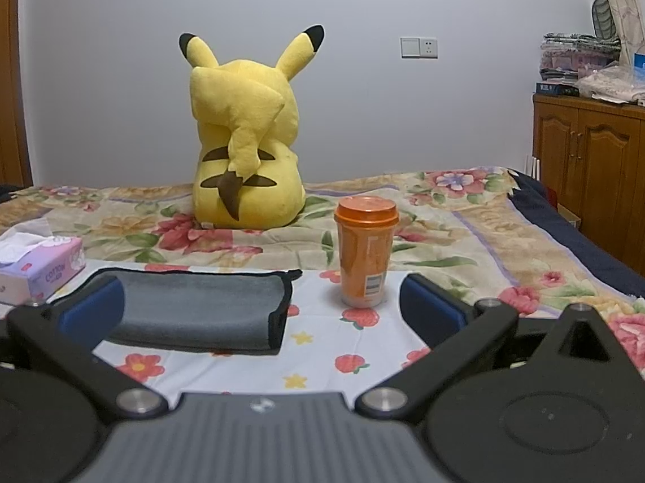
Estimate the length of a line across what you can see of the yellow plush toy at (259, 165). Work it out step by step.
Actual span ≈ 36.1 cm
Opposite edges: (253, 61), (263, 229)
Apparent span = sqrt((263 - 253)^2 + (229 - 61)^2) = 168 px
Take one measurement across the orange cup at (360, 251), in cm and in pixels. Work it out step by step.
Actual span ≈ 6.6 cm
Opposite edges: (339, 251), (391, 251)
Apparent span = 391 - 339 = 52 px
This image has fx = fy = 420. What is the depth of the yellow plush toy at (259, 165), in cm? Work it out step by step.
Depth = focal length * actual span / apparent span = 420 * 36.1 / 168 = 90.2 cm
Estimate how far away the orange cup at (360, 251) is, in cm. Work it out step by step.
Depth = focal length * actual span / apparent span = 420 * 6.6 / 52 = 53.3 cm
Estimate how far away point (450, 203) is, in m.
0.956
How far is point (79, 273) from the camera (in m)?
0.635
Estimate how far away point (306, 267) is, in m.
0.690
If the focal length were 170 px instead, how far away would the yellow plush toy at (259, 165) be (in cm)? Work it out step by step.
Depth = focal length * actual span / apparent span = 170 * 36.1 / 168 = 36.5 cm
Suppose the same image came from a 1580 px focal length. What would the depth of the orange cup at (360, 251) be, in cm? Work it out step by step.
Depth = focal length * actual span / apparent span = 1580 * 6.6 / 52 = 200.5 cm
